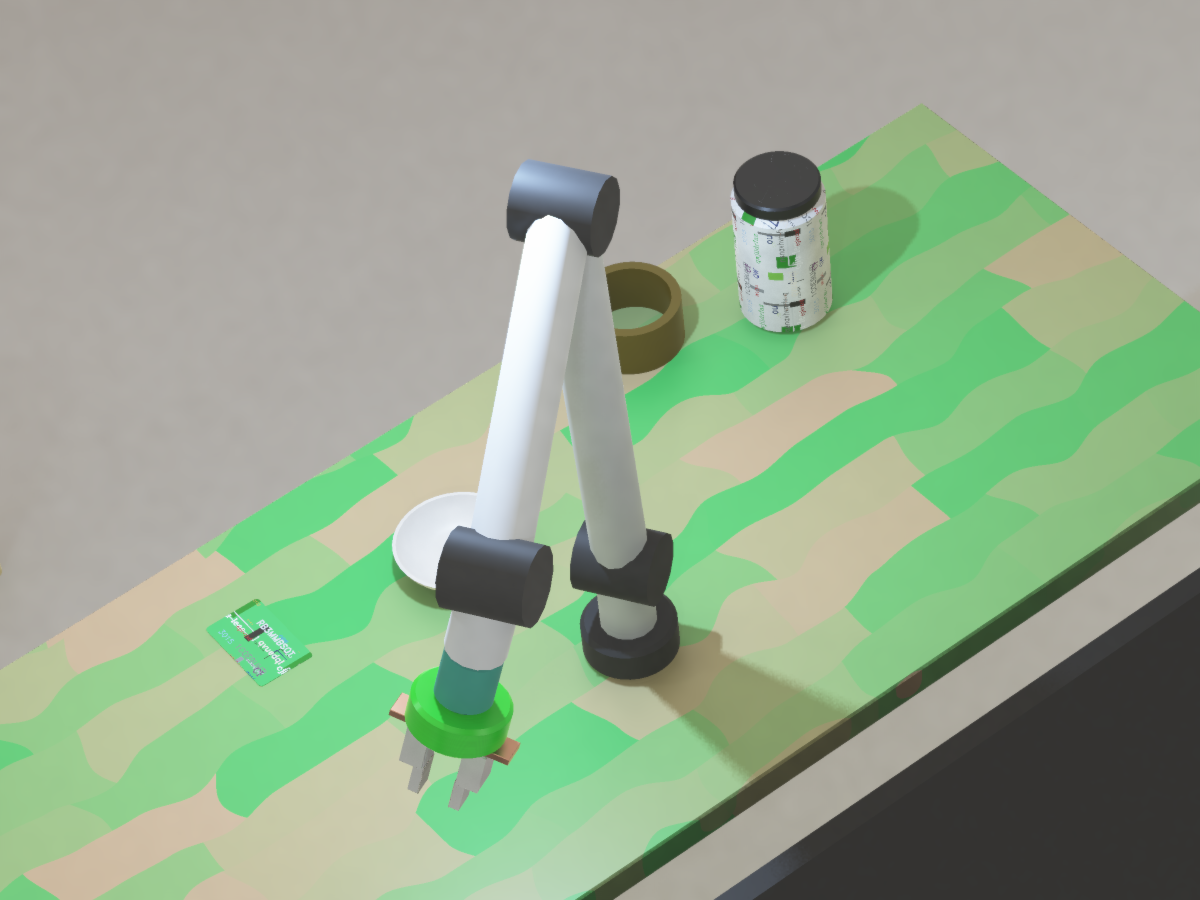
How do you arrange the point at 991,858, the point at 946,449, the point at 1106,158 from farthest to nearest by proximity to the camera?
the point at 1106,158 → the point at 946,449 → the point at 991,858

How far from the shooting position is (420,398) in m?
5.504

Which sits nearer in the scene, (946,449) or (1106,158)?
(946,449)

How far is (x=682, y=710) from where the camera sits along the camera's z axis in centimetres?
399.7

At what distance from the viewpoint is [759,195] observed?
4.193m

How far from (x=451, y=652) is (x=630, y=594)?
428mm

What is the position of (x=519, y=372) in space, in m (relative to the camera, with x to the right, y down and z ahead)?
(-0.059, -0.057, 3.562)

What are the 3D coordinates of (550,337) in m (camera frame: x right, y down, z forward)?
(-0.037, -0.083, 3.576)

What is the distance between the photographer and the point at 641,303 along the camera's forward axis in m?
4.324

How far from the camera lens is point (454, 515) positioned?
4154 mm

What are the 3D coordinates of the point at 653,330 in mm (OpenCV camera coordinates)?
(47, -105, 4238)

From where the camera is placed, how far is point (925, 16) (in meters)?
5.883

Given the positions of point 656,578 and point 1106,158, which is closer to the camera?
point 656,578

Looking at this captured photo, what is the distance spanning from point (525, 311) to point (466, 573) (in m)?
0.217

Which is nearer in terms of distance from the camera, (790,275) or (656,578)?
(656,578)

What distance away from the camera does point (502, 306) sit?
559.6 centimetres

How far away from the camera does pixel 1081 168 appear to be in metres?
5.676

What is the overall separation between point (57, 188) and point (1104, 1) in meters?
1.288

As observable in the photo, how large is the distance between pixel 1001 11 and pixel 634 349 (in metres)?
1.751

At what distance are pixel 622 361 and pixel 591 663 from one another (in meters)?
0.345

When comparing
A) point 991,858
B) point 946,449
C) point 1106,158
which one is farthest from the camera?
point 1106,158

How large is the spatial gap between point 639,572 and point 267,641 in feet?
1.155

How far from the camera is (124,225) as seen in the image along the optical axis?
5.742 metres
